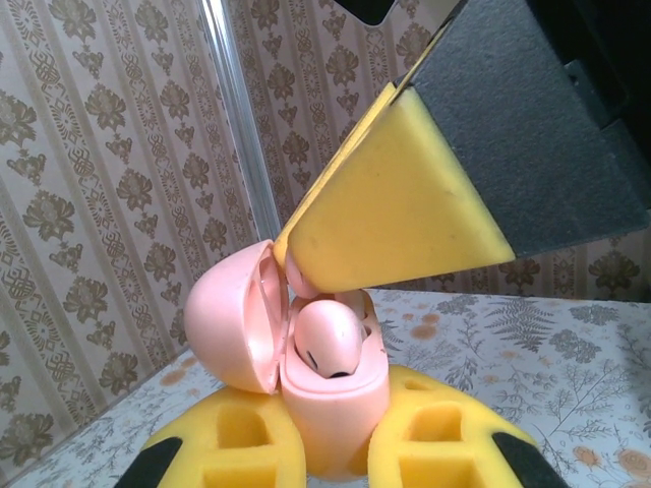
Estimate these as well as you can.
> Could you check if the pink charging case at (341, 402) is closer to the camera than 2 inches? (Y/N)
N
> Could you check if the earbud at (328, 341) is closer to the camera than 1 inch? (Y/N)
N
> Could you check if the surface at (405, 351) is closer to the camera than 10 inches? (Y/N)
N
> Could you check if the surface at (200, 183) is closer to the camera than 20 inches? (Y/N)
N
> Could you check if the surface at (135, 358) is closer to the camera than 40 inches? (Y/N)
Y
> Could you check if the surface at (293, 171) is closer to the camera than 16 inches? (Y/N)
N
